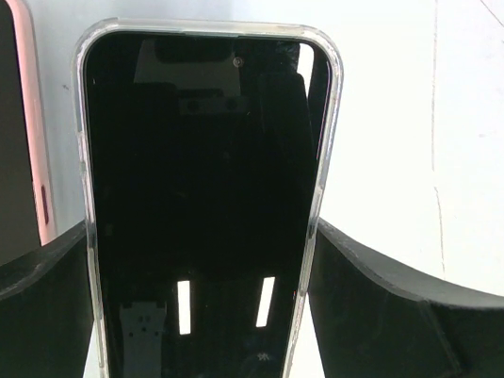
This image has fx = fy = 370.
**Check the distance from my fingertips to the phone at 206,119. [cm]**
5.7

